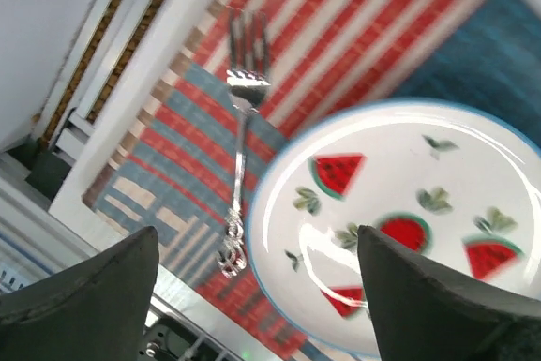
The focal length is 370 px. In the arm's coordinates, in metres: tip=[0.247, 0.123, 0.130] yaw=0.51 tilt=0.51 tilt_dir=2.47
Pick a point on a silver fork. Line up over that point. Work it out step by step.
Silver fork: at (247, 82)
Spot straight below the gripper: (290, 159)
Offset right in the image ≈ -0.031 m
Offset up in the image ≈ 0.046 m
Image right, in the arm's axes = (cos(yaw), sin(yaw)) = (cos(0.51), sin(0.51)) = (0.873, 0.488)
Image up, in the arm's axes = (-sin(yaw), cos(yaw)) = (-0.488, 0.873)
Move = offset right × image right + offset up × image up = -0.031 × (0.873, 0.488) + 0.046 × (-0.488, 0.873) = (-0.050, 0.025) m
Goal = tip + move = (0.247, 0.123) + (-0.050, 0.025) = (0.197, 0.148) m
Distance to move = √((-0.050)² + 0.025²) = 0.056 m
Lined up to begin with (within 0.02 m)? 0.056 ≥ 0.02, so no
